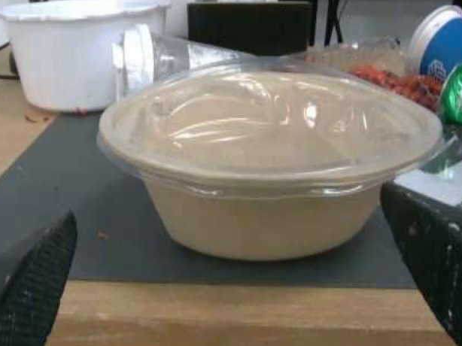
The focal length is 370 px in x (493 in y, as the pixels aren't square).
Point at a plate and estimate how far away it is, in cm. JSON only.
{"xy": [271, 151], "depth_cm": 26.2}
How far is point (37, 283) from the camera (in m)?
0.096
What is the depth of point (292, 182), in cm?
17.1
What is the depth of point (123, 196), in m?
0.302
